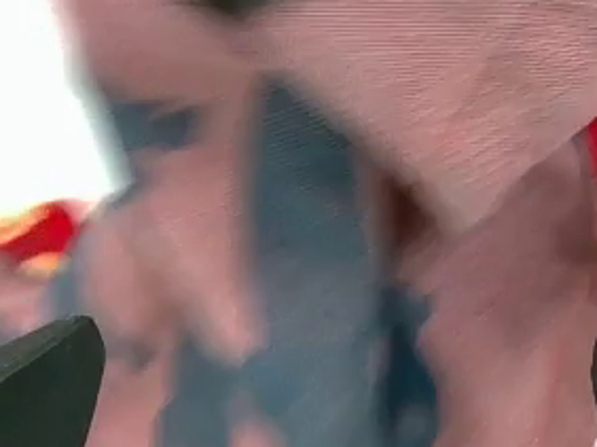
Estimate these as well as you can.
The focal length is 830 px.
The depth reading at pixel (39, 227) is 0.418 meters.
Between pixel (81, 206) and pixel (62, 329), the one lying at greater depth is pixel (81, 206).
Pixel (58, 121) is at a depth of 0.455 meters.
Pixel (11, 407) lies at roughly 0.120 meters from the camera.
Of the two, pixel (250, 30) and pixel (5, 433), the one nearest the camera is pixel (5, 433).
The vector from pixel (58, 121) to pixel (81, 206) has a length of 0.056 meters.
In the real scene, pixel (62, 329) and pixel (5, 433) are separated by 0.028 meters, point to point.
